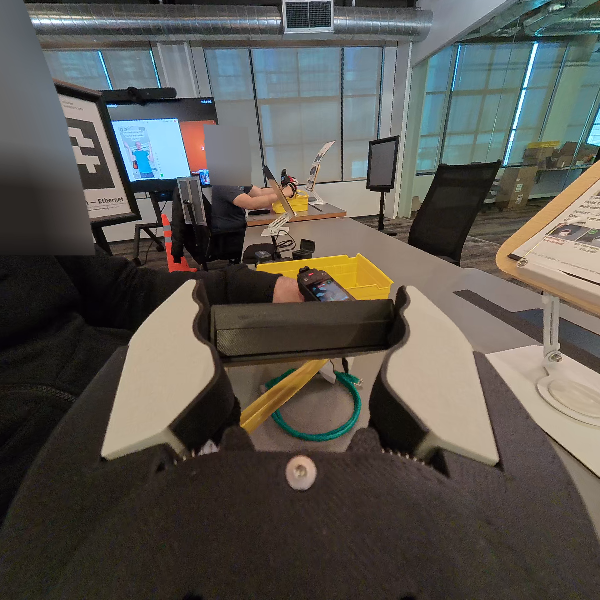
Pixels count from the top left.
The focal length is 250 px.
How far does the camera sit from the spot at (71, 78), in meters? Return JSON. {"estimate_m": 3.741}
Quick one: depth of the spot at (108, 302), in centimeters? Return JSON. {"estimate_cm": 39.3}
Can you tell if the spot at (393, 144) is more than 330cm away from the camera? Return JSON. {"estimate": false}
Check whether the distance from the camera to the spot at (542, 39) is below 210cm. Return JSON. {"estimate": false}
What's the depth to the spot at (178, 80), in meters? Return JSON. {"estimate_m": 3.702}
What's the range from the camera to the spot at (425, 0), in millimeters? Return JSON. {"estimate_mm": 3579}
